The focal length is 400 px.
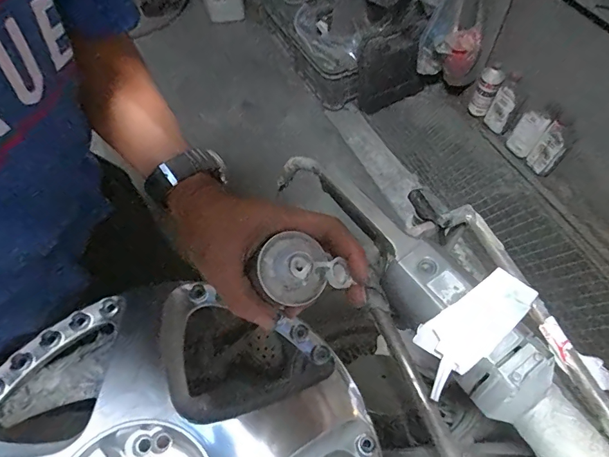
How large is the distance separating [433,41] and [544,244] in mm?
779

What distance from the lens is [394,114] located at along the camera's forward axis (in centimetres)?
149.7

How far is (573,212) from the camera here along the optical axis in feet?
4.228

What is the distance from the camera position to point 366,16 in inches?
58.64

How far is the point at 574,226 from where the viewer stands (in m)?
1.290

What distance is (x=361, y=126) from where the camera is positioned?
150.3 centimetres

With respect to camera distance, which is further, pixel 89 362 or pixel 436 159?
pixel 436 159

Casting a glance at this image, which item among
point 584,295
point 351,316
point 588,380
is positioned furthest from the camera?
point 584,295

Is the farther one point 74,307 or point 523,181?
point 523,181

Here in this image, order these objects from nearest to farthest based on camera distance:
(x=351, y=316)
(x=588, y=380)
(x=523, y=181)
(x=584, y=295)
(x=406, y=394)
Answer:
1. (x=588, y=380)
2. (x=406, y=394)
3. (x=351, y=316)
4. (x=584, y=295)
5. (x=523, y=181)

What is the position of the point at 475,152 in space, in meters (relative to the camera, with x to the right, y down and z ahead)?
(0.666, -0.297, 1.491)

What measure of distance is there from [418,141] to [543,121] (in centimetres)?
43.5

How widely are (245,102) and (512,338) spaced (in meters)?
1.570

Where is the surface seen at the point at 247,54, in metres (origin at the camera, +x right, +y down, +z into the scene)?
(-0.236, -0.735, 1.713)

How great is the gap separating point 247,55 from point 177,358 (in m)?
1.562

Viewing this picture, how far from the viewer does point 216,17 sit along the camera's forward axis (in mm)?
1738

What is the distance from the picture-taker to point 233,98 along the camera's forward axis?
1.760 meters

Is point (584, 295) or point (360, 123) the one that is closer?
point (584, 295)

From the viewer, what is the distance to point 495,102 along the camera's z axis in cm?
138.4

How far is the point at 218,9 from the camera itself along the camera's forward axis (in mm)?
1722

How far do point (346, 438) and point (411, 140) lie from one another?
4.247ft

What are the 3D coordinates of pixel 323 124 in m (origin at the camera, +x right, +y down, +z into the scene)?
(0.079, -0.407, 1.560)

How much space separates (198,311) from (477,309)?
1.043 ft
